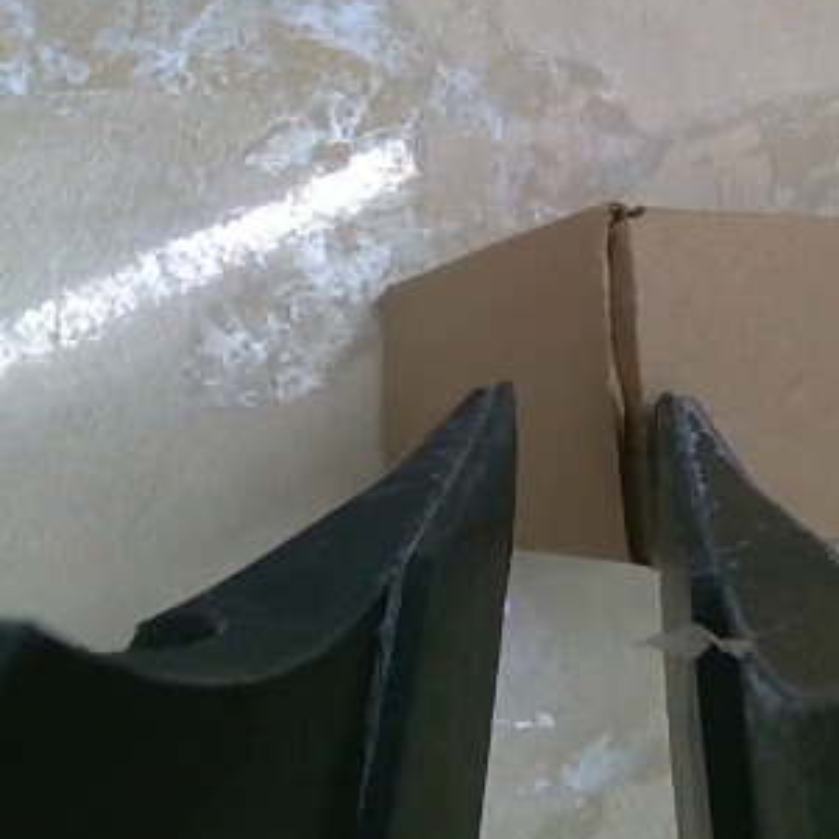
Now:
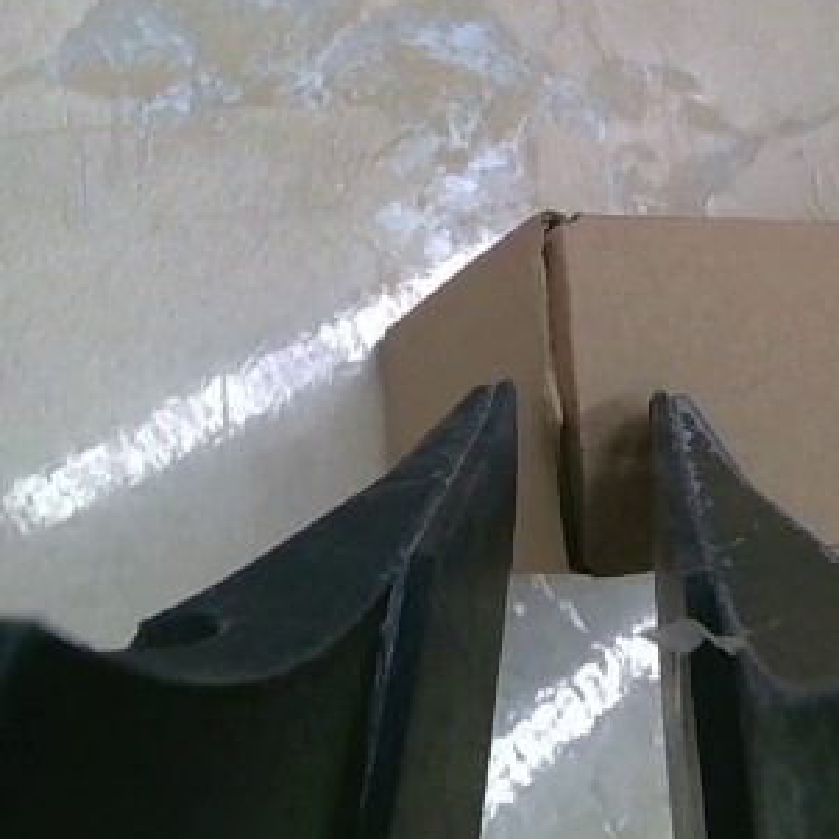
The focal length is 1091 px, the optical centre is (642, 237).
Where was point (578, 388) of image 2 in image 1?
moved
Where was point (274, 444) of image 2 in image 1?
[114, 480]
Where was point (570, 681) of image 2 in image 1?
hidden
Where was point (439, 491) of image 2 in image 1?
on the gripper
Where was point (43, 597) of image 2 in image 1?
out of view
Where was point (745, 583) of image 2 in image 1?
on the gripper
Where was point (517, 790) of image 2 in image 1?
out of view
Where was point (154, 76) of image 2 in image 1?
out of view
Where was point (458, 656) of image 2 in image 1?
on the gripper
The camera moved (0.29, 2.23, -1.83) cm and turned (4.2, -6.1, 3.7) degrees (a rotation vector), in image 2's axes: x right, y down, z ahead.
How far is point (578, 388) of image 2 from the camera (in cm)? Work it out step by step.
In image 1: it moved, so can't triangulate
Depth by eye ≈ 14.8 cm
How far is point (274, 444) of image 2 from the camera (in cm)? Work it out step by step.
In image 1: (114, 480)
Lens distortion: small
With the camera's turn undone = (114, 480) rotated by (-4.2, 6.1, -3.7) degrees = (261, 582)
Disparity in y = 582 - 444 = 138 px
Pixels from centre = 582 - 237 = 345 px
Depth = (focal length · move down - pixels from centre · move ahead) / disparity = (1091 · 2.23 - 345 · (-1.83)) / 138 = (2432.93 - (-631.35)) / 138 = 3064.28 / 138 = 22.2 cm
